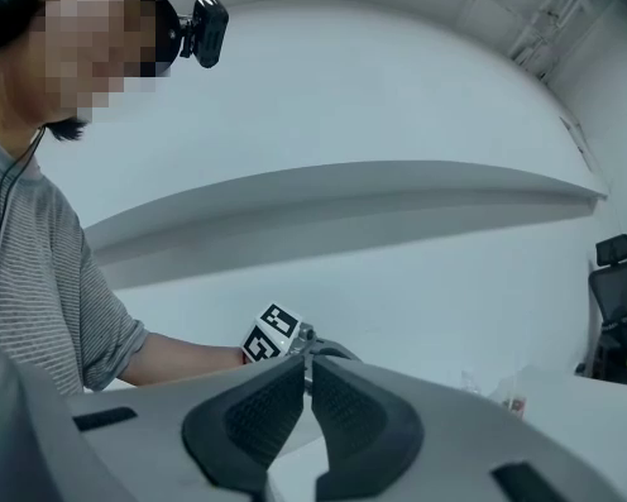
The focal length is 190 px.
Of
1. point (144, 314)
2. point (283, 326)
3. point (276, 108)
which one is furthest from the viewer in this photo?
point (144, 314)

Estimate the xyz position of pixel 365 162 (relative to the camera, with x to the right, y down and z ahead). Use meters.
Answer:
(0.113, -0.191, 0.390)

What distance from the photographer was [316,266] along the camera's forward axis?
1.708 ft

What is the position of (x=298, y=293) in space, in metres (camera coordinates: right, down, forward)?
(-0.039, 0.116, 0.506)

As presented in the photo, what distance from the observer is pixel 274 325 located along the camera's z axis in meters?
0.258

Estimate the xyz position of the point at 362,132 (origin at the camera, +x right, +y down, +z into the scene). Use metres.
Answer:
(0.111, -0.269, 0.394)

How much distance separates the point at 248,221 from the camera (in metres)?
0.532

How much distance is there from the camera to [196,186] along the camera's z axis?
34.7 cm

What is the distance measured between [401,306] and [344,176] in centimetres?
38.4

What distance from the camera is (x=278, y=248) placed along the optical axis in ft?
1.719

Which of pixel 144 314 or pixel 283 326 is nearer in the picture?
pixel 283 326

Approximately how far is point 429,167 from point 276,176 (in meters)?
0.380

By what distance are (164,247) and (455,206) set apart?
97.2 cm

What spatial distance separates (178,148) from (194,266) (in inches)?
12.71

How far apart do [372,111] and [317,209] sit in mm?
292

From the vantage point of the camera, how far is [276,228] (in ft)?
1.748

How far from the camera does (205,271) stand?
0.503m

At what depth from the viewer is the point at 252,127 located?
1.191 feet

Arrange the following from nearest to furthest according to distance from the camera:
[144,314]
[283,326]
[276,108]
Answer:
1. [283,326]
2. [276,108]
3. [144,314]

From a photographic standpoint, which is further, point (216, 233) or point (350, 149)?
point (216, 233)

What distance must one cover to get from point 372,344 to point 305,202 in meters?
0.445

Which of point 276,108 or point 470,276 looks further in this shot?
point 470,276

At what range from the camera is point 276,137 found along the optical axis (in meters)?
0.368
